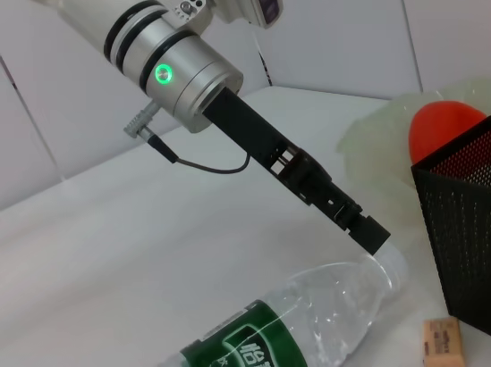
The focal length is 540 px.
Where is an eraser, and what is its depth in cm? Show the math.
Location: (442, 333)
Opposite edges: (424, 344), (461, 342)
Apparent size = √((461 − 424)² + (344 − 342)²) = 37 px
Physical size ≈ 2.1 cm
Depth = focal length × physical size ÷ apparent size = 540 × 2.1 ÷ 37 = 30.6 cm
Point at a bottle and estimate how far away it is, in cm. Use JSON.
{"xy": [308, 322], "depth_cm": 32.0}
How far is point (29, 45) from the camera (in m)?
0.814
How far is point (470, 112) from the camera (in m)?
0.471
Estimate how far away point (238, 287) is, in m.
0.454
